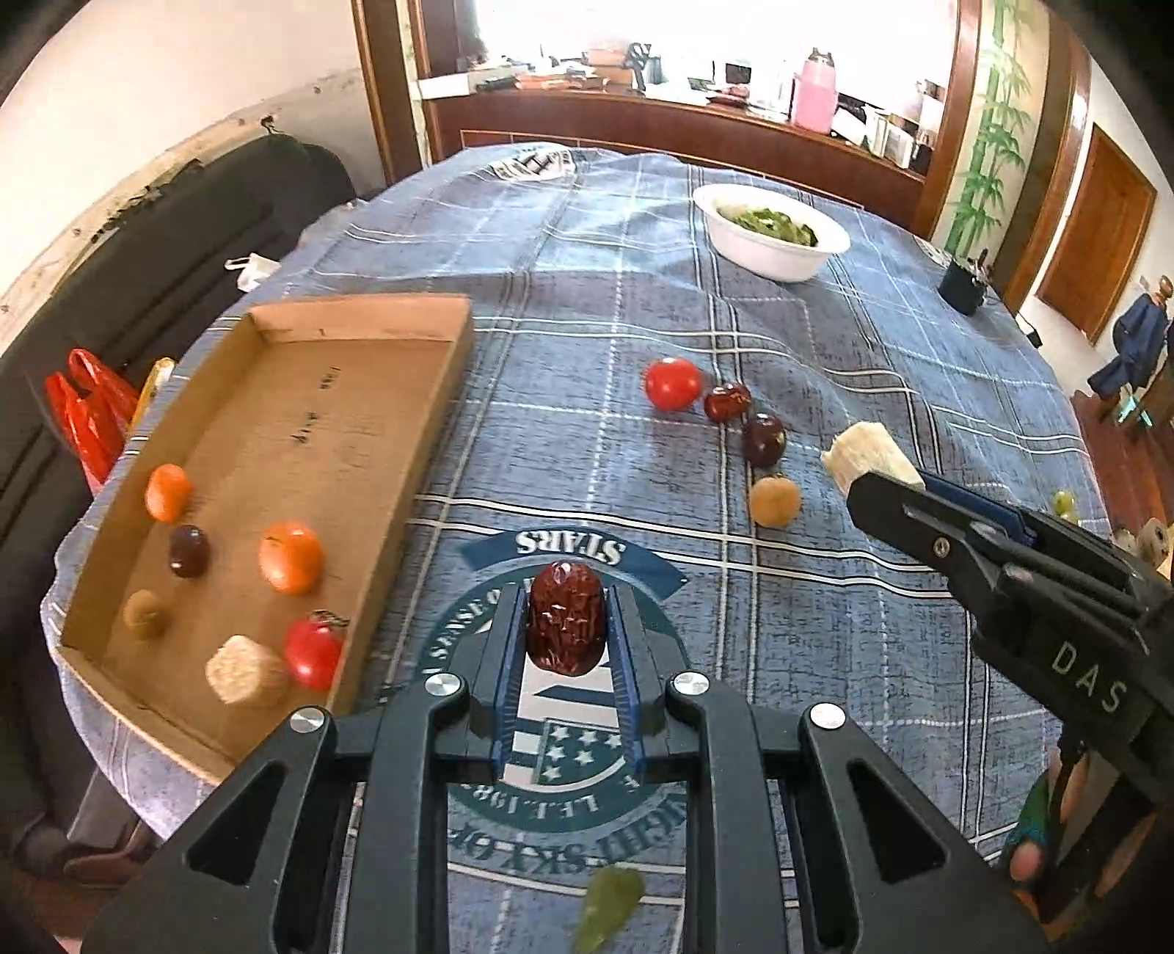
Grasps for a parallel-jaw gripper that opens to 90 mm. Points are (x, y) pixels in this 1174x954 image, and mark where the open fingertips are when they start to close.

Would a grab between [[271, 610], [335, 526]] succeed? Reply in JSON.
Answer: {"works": true}

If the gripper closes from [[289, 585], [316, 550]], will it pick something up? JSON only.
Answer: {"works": false, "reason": "too_narrow"}

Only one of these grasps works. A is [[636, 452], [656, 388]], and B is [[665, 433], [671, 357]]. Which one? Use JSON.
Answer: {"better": "B", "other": "finger_hits_object"}

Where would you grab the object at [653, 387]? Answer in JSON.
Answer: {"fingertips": [[621, 380], [759, 387]]}

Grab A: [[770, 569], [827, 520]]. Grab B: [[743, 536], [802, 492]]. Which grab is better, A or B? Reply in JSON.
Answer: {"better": "B", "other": "misses"}

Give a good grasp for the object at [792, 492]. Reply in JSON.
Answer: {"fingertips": [[718, 504], [817, 509]]}

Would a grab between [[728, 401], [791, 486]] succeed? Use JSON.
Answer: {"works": false, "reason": "blocked"}

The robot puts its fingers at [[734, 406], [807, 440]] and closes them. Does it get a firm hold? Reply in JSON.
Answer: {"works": false, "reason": "slips"}

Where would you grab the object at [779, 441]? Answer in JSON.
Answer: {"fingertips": [[722, 424], [798, 466]]}

